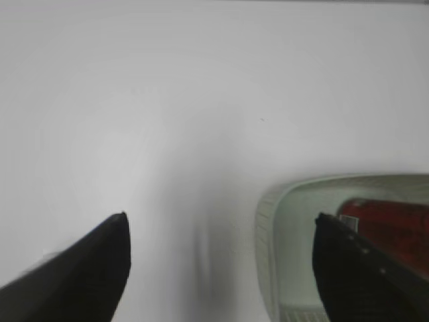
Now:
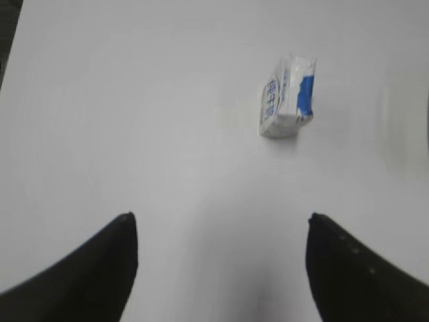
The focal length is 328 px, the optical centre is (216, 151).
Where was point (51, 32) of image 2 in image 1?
out of view
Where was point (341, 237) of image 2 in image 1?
on the gripper
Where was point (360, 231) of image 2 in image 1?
out of view
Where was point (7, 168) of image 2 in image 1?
out of view
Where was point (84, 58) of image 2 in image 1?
out of view
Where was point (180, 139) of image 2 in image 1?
out of view
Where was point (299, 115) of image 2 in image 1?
out of view
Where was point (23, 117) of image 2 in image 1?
out of view
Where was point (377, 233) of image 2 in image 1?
out of view
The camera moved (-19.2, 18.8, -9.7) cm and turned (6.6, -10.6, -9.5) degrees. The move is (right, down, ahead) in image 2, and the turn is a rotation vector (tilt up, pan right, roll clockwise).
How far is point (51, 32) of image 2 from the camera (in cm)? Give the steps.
Same point in image 1: out of view, so can't triangulate
Estimated depth ≈ 44.6 cm
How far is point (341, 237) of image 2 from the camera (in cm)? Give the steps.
Same point in image 1: it moves with the camera, so can't triangulate
Estimated depth ≈ 9.8 cm
